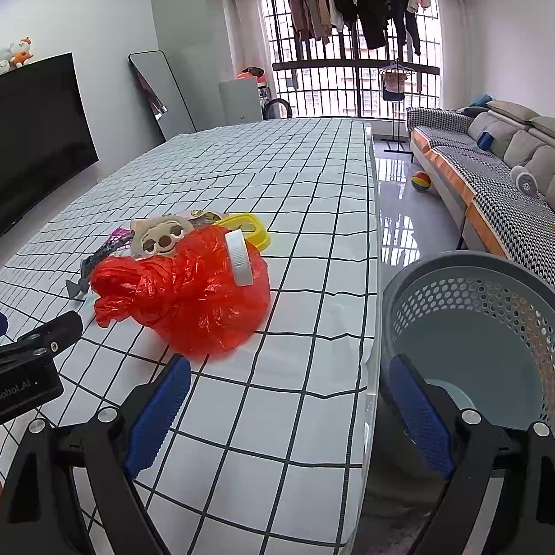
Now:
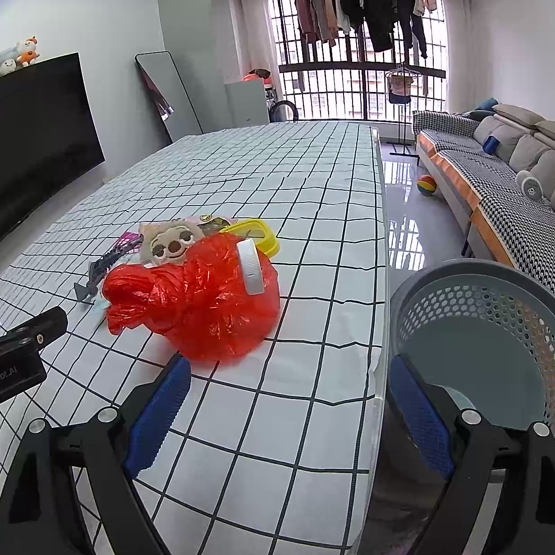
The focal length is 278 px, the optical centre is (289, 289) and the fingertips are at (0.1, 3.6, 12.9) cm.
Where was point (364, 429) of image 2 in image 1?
[357, 422]
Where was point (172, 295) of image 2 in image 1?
[159, 286]
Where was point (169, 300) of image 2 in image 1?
[156, 291]
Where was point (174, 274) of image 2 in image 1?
[162, 266]
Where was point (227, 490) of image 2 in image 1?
[218, 486]
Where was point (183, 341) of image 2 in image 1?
[172, 334]
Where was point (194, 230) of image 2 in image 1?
[184, 225]
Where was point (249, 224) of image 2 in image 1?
[240, 218]
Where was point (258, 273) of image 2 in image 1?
[246, 264]
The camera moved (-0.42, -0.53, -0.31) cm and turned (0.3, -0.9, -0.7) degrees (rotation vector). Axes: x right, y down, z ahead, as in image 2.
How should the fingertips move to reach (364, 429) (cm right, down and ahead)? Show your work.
In image 1: (357, 422)
Lens distortion: too large to triangulate
Estimated depth ≈ 14.2 cm
Right of the camera ≈ 4.4 cm
Down from the camera ≈ 8.1 cm
From the fingertips = (right, down, depth) - fingertips = (4.4, 8.1, 14.2) - (0.1, 3.6, 12.9) = (4.3, 4.5, 1.3) cm
Is that point where the fingertips would close? no
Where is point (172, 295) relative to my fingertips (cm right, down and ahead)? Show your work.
In image 1: (159, 286)
Lens distortion: small
Without the rotation = (159, 286) rotated by (-0.3, 0.9, 0.7) degrees = (164, 286)
Disparity in y = 286 - 295 = -9 px, too small to triangulate
Estimated depth ≈ 16.2 cm
Right of the camera ≈ -7.3 cm
Down from the camera ≈ 0.3 cm
From the fingertips = (right, down, depth) - fingertips = (-7.3, 0.3, 16.2) - (0.1, 3.6, 12.9) = (-7.4, -3.3, 3.3) cm
Is that point where the fingertips would close? no
